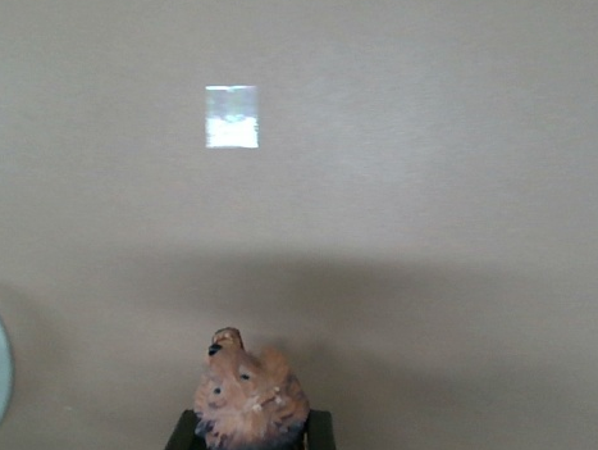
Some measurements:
range the spot at pixel (5, 322) to the lion statue seen at (246, 394) ... 0.189 meters.
nearer the camera, the spot at pixel (264, 339) or the lion statue seen at (246, 394) ... The lion statue seen at (246, 394).
lens-to-spot at pixel (45, 23) distance ... 0.249 meters.
